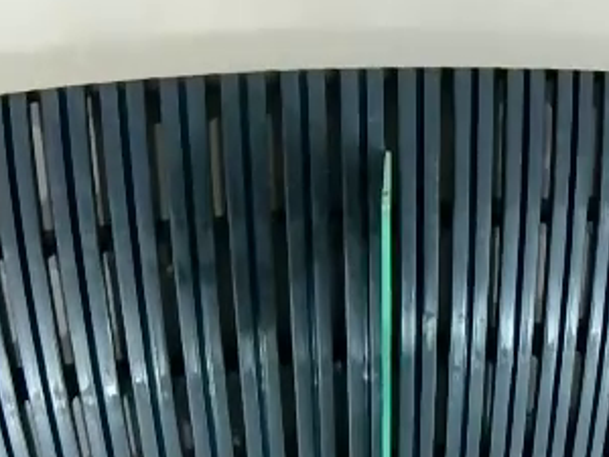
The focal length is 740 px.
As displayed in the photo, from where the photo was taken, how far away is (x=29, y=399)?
204 millimetres

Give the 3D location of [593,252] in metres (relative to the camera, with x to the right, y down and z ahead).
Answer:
(0.090, 0.006, 0.213)

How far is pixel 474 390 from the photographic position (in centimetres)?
21.9

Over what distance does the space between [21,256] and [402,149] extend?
11.0cm

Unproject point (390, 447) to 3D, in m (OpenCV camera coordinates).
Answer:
(0.027, 0.070, 0.223)

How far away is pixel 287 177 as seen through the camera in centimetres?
19.6

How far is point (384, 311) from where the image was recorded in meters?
0.204

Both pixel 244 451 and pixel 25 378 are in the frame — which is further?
pixel 244 451

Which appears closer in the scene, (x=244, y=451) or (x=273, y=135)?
(x=273, y=135)

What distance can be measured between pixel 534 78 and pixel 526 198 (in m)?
0.036

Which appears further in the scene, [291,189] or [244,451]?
[244,451]

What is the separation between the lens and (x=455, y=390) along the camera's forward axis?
0.713 ft

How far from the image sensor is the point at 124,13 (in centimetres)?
20.2

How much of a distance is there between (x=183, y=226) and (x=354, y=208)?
4.7 cm

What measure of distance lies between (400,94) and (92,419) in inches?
5.06

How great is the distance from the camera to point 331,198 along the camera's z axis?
202mm

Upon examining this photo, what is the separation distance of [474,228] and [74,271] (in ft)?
0.377

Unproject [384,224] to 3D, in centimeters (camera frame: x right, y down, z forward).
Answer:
(2.2, -0.1, 20.0)

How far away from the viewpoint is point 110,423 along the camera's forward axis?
205 mm

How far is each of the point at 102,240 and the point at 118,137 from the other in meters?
0.030

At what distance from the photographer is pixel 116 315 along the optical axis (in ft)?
0.662
